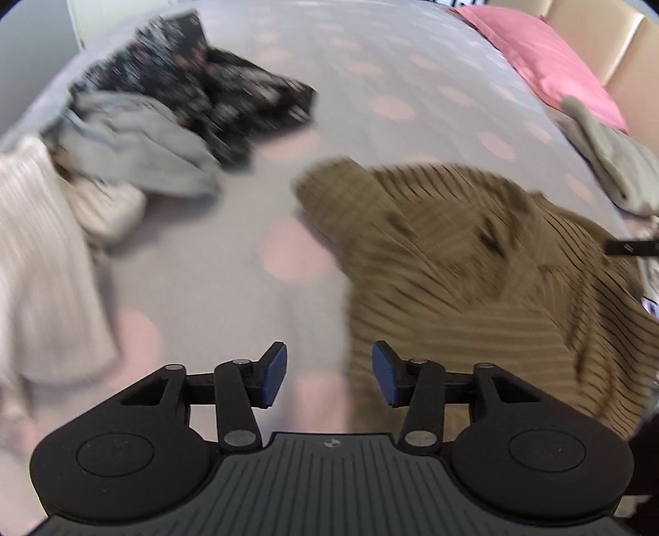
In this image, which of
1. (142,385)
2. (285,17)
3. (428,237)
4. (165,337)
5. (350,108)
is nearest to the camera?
(142,385)

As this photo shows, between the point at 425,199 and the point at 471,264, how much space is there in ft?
0.251

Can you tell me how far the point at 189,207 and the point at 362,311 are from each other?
7.69 inches

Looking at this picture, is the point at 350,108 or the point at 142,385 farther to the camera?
the point at 350,108

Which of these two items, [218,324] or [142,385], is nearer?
[142,385]

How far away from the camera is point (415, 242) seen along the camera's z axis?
23.7cm

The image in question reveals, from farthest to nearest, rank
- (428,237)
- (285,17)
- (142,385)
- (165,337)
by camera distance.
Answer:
(285,17), (428,237), (165,337), (142,385)

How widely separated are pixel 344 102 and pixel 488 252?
0.966 feet

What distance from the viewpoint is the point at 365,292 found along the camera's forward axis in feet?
0.748

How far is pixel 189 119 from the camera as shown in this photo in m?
0.281

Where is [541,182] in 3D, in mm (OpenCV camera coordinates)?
(322, -138, 379)

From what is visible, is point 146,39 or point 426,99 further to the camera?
point 426,99

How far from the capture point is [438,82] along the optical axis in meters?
0.483

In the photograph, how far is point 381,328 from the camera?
216 mm

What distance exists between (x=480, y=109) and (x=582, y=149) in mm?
271

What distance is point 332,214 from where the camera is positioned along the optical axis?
241 millimetres

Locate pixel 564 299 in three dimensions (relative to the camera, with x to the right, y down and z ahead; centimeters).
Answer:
(24.0, 2.9, 25.0)

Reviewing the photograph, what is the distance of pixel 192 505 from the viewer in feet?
0.125

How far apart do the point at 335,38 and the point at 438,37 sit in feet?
1.209

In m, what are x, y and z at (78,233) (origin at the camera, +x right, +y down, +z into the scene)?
(-0.199, -0.029, 0.176)

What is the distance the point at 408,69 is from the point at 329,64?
0.525ft

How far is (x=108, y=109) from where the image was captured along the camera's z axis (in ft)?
0.787

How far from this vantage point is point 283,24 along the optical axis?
58.2cm
